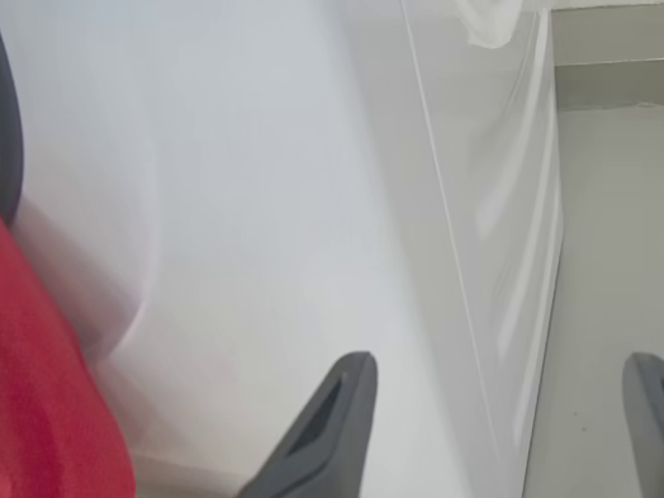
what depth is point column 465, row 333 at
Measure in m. It's about 0.284 metres away.
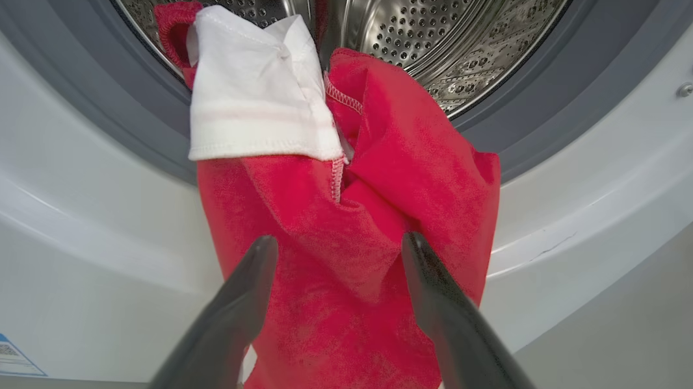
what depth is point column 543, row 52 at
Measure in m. It's about 0.194 metres away.
